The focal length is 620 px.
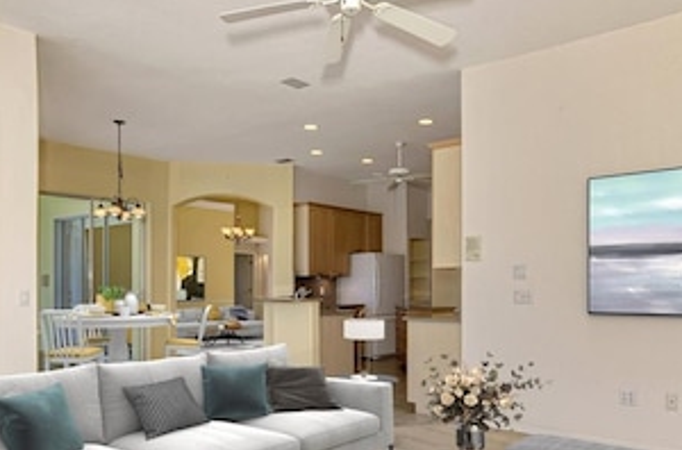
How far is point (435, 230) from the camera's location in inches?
247

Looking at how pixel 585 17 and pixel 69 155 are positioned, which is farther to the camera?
pixel 69 155

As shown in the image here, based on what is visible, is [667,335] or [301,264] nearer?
[667,335]

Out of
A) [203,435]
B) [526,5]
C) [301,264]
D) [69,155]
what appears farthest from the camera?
[301,264]

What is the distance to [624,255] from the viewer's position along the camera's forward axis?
15.1ft

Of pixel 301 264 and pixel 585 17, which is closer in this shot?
pixel 585 17

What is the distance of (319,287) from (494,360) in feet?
17.9

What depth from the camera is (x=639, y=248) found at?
4539 mm

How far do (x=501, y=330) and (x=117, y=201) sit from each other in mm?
5301

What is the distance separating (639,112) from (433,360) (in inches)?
114

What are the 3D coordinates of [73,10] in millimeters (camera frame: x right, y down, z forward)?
(-1875, -1488, 4554)

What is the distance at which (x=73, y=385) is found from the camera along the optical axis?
341 cm

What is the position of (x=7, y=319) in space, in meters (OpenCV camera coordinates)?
(-2.52, 0.74, 4.69)

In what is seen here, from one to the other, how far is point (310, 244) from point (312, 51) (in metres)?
5.26

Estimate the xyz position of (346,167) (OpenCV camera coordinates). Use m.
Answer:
(0.11, -0.91, 10.28)

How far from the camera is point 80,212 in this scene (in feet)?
33.4

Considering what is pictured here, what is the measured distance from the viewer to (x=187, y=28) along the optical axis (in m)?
4.87

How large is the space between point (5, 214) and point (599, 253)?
4547mm

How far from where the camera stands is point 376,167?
10252 millimetres

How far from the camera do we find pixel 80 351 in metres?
6.92

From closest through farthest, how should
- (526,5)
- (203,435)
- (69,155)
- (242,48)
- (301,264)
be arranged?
(203,435) < (526,5) < (242,48) < (69,155) < (301,264)

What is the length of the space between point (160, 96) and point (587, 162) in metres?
4.28

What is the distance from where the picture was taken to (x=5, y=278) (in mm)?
4698
